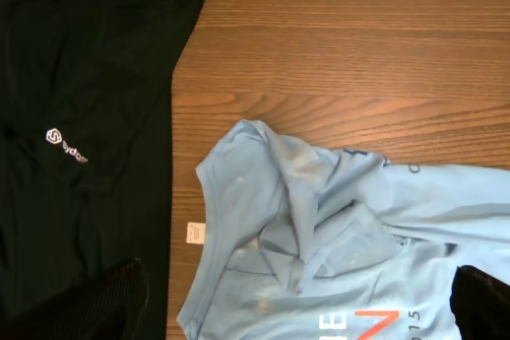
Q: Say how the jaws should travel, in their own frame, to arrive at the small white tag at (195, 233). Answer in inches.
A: Left: 5.3 in; down: 7.3 in; forward: 10.0 in.
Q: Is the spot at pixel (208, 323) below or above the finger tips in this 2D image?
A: Below.
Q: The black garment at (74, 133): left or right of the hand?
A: Left.
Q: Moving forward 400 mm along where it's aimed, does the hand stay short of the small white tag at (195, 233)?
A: No.
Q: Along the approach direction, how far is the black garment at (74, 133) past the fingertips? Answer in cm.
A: 29.4 cm.
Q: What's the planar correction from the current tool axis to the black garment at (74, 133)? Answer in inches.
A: Left: 11.0 in; down: 2.6 in.
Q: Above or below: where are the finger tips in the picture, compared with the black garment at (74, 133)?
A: Below.
